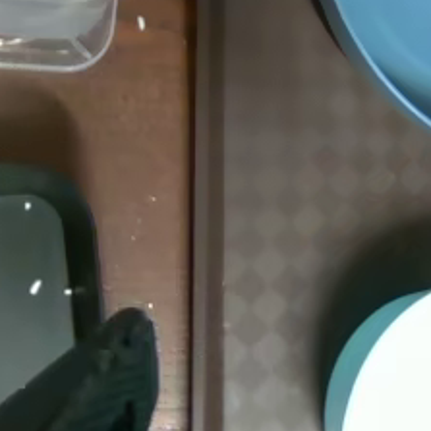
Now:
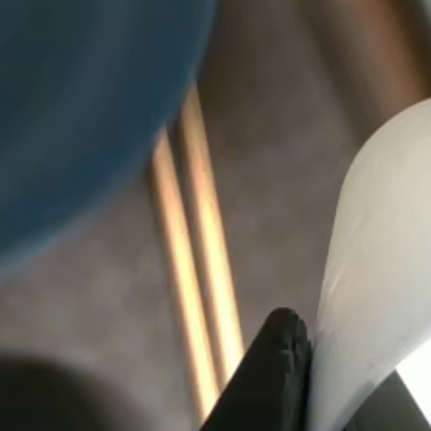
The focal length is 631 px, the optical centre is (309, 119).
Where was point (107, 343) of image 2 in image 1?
out of view
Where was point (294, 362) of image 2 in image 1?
on the gripper
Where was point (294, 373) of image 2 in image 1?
on the gripper
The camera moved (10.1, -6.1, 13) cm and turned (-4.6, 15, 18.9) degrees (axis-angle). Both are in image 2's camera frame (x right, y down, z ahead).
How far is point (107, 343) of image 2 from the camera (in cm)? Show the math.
In image 1: out of view, so can't triangulate
Depth ≈ 20.5 cm
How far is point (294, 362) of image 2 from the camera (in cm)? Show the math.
In image 1: it moves with the camera, so can't triangulate
Depth ≈ 7.7 cm
